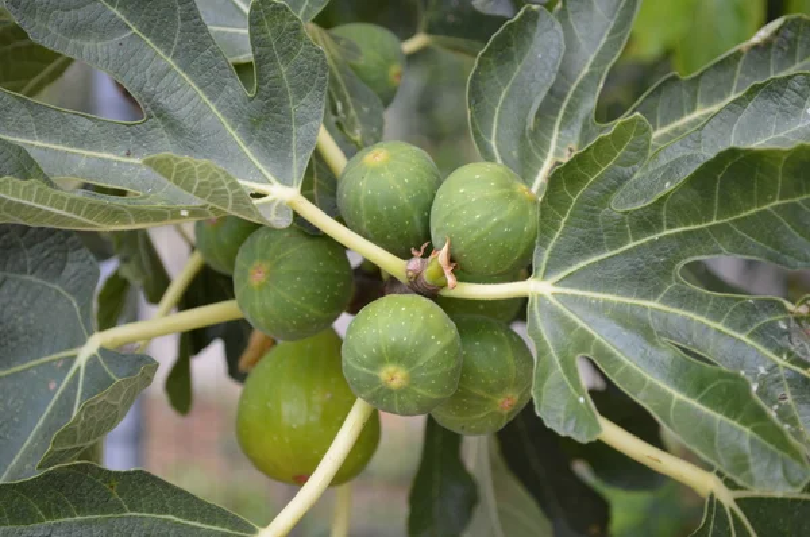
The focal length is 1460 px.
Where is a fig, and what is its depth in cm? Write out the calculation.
Pixel: (300, 412)
Edge pixels: (297, 342), (303, 483)
Span in the image = √((303 - 297)² + (483 - 342)²) = 141 px
Real span ≈ 5.1 cm
Depth = focal length · real span / span in the image = 1460 · 5.1 / 141 = 52.8 cm
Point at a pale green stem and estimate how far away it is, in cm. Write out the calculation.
Pixel: (166, 324)
Edge pixels: (85, 346), (239, 309)
Span in the image = √((239 - 85)² + (346 - 309)²) = 158 px
Real span ≈ 5.6 cm
Depth = focal length · real span / span in the image = 1460 · 5.6 / 158 = 51.7 cm
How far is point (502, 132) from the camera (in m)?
0.513
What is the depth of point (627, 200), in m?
0.467
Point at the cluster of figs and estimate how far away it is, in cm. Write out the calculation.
Pixel: (394, 324)
Edge pixels: (289, 482), (398, 45)
Span in the image = √((398 - 289)² + (482 - 45)²) = 450 px
Real span ≈ 14.8 cm
Depth = focal length · real span / span in the image = 1460 · 14.8 / 450 = 48.0 cm
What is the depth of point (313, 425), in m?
0.512
